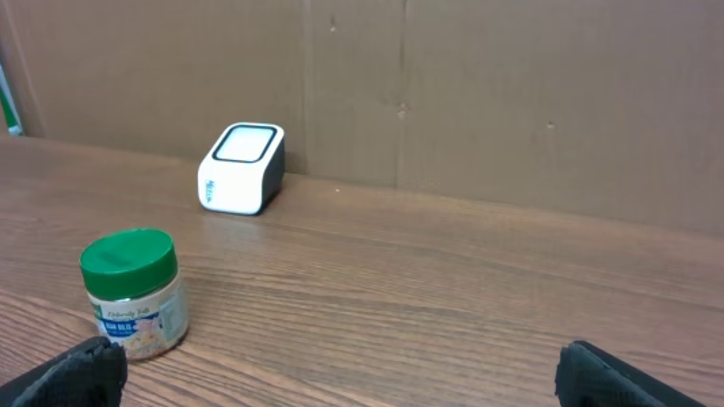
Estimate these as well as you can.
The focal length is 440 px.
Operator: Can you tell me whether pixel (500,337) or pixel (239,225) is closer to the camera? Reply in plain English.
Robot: Between pixel (500,337) and pixel (239,225), the one closer to the camera is pixel (500,337).
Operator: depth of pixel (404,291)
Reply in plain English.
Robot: Along the camera's viewing axis, pixel (404,291) is 42.8 cm out.
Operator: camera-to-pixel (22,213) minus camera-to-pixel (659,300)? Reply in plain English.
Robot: Measured from the camera, pixel (22,213) sits behind pixel (659,300) by 14.1 cm.
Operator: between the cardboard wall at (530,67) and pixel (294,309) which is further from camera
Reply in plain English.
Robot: Of the cardboard wall at (530,67) and pixel (294,309), the camera is farther from the cardboard wall at (530,67).
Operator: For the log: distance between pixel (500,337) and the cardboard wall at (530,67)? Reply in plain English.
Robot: The real-world distance between pixel (500,337) and the cardboard wall at (530,67) is approximately 33.6 cm.
